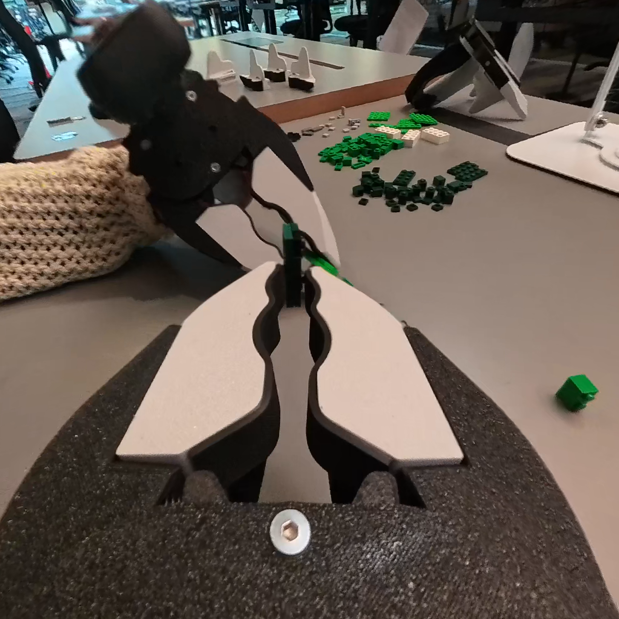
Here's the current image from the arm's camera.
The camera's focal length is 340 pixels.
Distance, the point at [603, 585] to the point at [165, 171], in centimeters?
23.2 cm

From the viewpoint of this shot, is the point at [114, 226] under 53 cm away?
yes

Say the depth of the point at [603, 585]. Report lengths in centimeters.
5.2 cm

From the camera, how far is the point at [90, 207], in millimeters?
249 mm

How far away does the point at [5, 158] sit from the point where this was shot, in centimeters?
93.4 cm

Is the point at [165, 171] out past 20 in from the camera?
no

